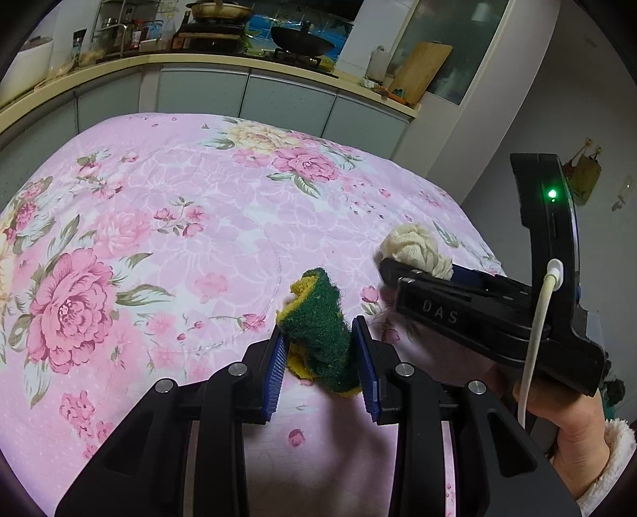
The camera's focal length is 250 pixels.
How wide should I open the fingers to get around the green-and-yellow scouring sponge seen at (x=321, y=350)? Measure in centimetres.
Approximately 2.6 cm
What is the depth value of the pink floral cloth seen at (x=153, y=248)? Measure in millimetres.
Approximately 132 mm
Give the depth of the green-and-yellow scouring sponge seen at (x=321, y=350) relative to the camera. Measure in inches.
Approximately 3.9 in
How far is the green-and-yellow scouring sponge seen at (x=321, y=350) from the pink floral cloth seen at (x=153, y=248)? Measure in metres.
Approximately 0.121 m
